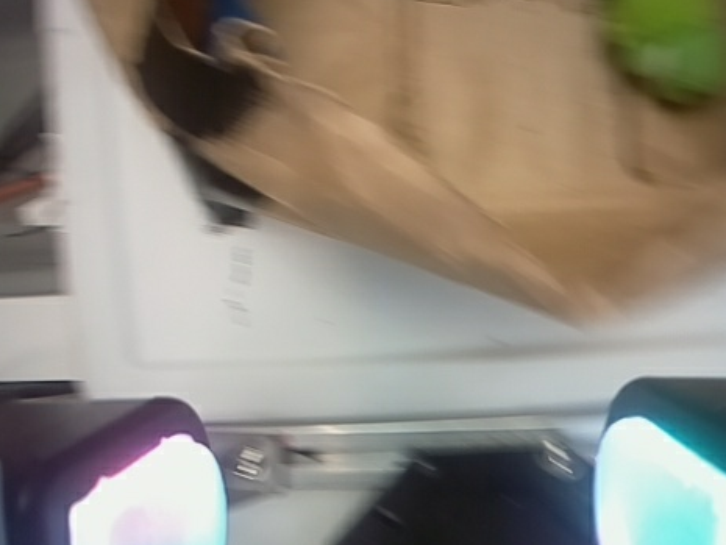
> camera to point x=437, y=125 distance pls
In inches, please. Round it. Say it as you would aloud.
nine inches
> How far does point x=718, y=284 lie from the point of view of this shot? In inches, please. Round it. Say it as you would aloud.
eight inches
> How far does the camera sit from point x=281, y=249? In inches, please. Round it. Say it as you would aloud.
ten inches
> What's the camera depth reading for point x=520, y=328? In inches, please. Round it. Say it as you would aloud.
nine inches
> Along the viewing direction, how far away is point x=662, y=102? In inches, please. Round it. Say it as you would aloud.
eight inches
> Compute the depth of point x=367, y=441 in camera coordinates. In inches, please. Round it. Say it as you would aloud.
nine inches
